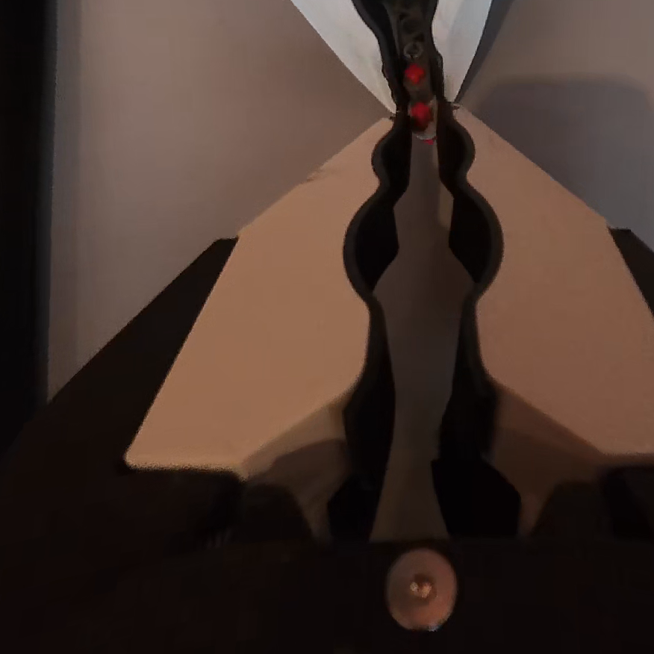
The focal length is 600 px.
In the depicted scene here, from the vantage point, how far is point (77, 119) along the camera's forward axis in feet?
0.59

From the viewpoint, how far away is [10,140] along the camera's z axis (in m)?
0.17

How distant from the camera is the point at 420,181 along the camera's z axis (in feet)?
0.50

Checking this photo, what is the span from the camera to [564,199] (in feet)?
0.32

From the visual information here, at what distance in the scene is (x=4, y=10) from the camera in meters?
0.17

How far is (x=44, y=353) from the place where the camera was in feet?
0.60

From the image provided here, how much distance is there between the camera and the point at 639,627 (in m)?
0.05
